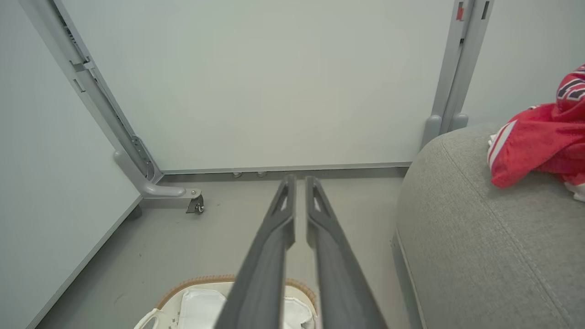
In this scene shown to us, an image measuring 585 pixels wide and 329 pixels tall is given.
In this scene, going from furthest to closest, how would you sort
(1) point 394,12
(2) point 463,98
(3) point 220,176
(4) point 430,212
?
(3) point 220,176 > (2) point 463,98 > (1) point 394,12 > (4) point 430,212

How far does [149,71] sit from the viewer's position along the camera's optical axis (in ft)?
1.949

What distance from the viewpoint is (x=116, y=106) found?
2.177ft

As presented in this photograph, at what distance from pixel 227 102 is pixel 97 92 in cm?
36.3

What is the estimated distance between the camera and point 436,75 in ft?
1.715

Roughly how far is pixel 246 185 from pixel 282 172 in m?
0.139

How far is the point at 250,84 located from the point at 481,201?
0.533 metres

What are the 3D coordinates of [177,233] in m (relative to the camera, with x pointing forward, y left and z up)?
(0.668, 0.349, -0.212)

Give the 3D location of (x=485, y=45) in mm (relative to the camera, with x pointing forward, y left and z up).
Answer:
(474, -423, 258)

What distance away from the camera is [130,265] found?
599mm

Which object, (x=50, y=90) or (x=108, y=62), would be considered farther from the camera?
(x=108, y=62)

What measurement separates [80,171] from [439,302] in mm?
772

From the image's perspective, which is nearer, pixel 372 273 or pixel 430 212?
pixel 430 212

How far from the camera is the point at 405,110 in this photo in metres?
0.580

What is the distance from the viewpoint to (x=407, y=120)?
0.593 m

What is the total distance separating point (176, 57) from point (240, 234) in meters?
0.501

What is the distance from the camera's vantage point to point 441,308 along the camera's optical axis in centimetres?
26.6

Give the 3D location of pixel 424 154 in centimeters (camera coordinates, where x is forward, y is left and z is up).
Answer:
(37.1, -22.0, 1.5)

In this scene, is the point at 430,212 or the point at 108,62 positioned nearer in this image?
the point at 430,212

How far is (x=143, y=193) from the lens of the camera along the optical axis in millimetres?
698

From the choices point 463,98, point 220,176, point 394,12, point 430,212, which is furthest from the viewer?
point 220,176

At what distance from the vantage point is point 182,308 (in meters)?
0.388

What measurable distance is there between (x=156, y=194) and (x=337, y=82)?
2.079 ft
